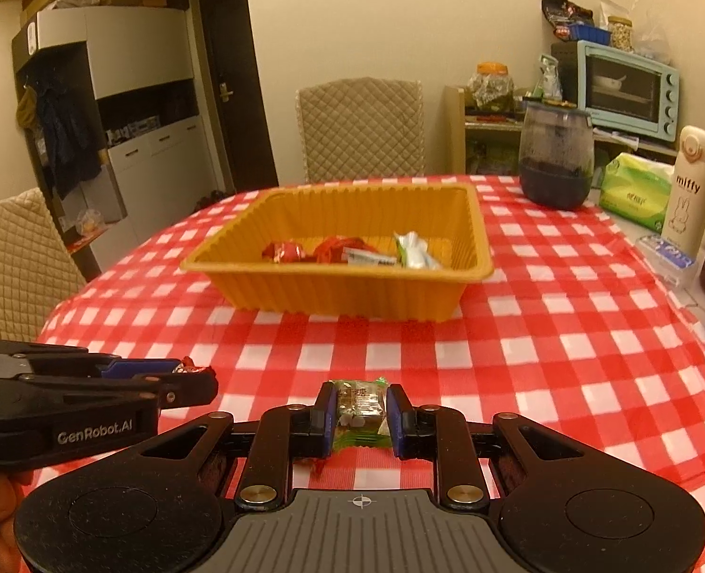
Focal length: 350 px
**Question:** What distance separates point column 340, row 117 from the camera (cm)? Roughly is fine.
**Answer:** 112 cm

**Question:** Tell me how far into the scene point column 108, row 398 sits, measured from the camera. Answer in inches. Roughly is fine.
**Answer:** 4 in

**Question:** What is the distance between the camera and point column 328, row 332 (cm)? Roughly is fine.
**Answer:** 31 cm

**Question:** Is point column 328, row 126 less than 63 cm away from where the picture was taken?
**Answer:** No

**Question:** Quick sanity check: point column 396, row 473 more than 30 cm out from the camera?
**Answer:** No

